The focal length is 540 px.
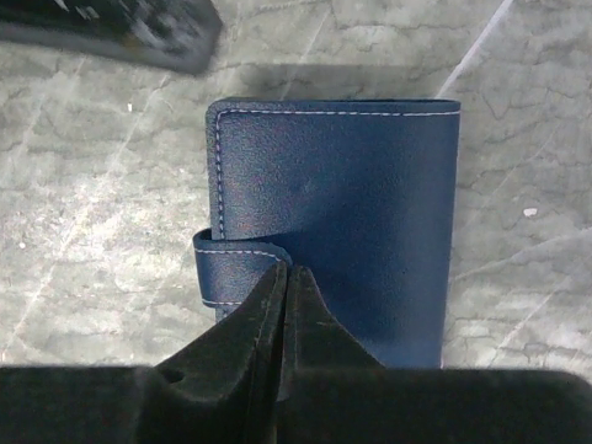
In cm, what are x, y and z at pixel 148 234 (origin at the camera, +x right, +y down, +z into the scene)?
(-5.1, 0.4, 18.5)

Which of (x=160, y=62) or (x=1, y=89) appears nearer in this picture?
(x=160, y=62)

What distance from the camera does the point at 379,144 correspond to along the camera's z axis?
14.8cm

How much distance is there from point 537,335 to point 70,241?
16.9 cm

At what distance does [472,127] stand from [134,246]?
0.393 feet

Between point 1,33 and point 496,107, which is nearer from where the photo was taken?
point 1,33

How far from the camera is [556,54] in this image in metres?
0.160

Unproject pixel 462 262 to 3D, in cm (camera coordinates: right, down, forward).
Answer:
(5.7, 1.4, 18.3)

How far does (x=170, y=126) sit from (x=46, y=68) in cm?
4.2

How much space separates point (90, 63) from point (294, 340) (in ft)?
0.398

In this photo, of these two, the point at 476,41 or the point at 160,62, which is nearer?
the point at 160,62

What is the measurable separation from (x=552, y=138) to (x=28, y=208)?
6.90 inches

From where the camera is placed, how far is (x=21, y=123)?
0.572 feet

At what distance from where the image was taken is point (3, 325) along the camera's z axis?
19.9 cm

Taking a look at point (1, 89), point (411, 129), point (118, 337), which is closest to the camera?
point (411, 129)

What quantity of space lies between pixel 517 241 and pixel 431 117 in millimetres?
62

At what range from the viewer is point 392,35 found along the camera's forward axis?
6.31 inches

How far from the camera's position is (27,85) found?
0.558 ft

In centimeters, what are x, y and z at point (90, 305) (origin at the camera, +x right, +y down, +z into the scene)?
(-7.4, 3.0, 19.5)

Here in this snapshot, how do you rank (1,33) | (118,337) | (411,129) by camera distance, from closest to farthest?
(1,33), (411,129), (118,337)

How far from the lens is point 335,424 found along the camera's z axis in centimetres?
3.1

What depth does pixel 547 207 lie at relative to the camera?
17.5cm

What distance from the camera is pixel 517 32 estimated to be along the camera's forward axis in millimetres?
158
